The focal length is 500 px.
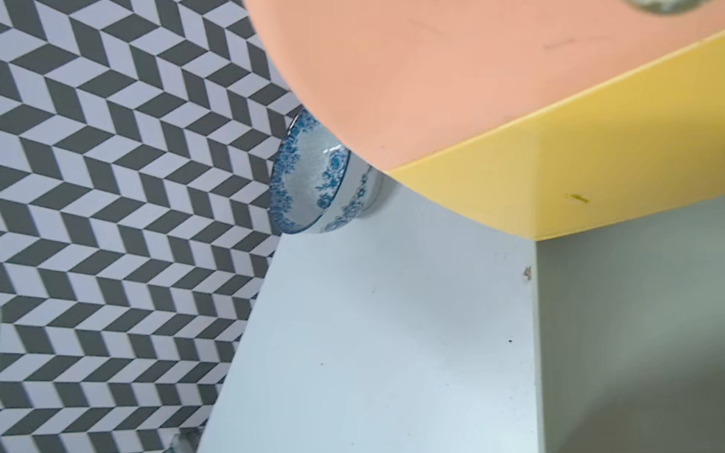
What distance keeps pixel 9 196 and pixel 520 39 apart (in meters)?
0.539

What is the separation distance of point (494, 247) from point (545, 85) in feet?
0.771

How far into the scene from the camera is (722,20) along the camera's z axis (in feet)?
0.241

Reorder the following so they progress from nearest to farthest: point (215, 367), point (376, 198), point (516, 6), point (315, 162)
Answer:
point (516, 6), point (376, 198), point (315, 162), point (215, 367)

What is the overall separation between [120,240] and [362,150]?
0.487 m

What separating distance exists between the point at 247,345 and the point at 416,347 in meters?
0.253

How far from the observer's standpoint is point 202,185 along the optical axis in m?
0.591

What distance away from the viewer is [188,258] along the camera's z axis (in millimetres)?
611

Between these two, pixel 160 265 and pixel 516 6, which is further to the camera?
pixel 160 265

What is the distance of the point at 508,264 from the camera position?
0.315m

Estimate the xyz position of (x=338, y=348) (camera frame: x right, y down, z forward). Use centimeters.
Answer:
(-1.4, 9.7, 44.6)

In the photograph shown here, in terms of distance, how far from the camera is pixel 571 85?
0.330 feet

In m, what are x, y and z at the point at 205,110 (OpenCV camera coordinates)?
(-0.144, -0.108, 0.568)

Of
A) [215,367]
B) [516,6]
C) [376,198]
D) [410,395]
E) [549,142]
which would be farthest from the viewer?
[215,367]

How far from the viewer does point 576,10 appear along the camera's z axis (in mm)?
81

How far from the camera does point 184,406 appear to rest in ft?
2.191

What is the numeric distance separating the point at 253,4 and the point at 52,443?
0.628 meters

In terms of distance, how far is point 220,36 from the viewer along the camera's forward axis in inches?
21.60

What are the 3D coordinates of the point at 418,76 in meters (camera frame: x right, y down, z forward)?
(0.013, -0.031, 0.110)

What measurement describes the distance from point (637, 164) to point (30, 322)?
22.94 inches

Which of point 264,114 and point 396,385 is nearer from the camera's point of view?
point 396,385

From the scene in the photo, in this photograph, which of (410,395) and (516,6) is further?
(410,395)

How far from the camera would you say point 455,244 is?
14.09 inches
